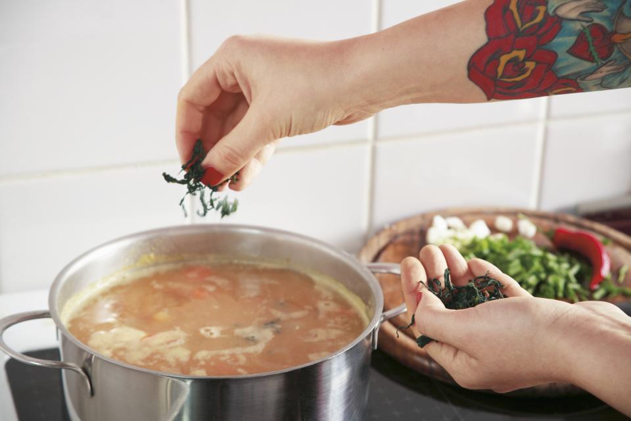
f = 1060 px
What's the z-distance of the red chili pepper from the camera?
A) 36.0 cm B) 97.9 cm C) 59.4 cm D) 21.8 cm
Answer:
B
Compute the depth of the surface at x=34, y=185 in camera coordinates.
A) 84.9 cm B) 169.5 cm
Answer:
A
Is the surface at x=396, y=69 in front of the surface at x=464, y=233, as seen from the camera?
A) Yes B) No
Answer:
A
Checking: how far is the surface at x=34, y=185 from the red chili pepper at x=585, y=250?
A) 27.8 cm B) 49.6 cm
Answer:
B
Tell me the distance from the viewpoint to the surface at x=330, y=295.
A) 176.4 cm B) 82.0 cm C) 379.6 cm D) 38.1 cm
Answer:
B
